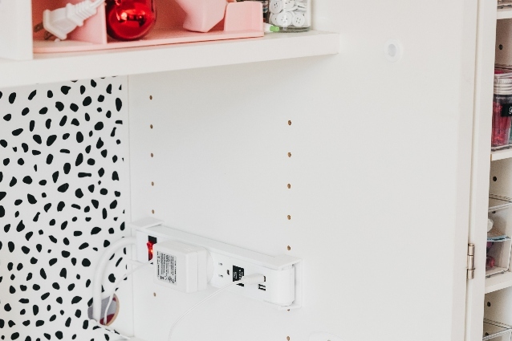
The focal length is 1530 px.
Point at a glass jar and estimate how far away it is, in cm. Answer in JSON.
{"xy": [497, 111], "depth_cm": 168.8}
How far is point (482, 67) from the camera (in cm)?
163.9
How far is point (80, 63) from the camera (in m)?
1.521
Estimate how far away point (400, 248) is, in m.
1.718
